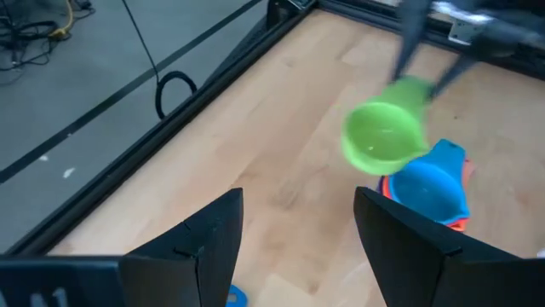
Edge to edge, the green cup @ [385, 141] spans 8.4 centimetres.
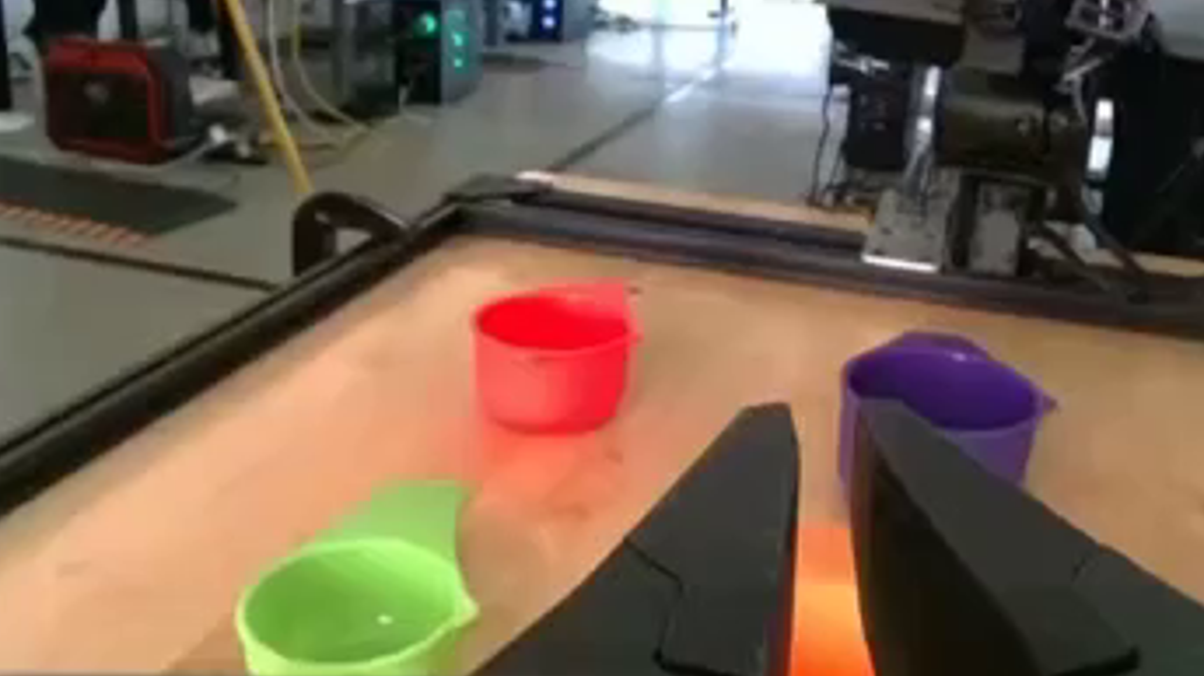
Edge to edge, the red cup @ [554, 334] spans 6.9 centimetres.
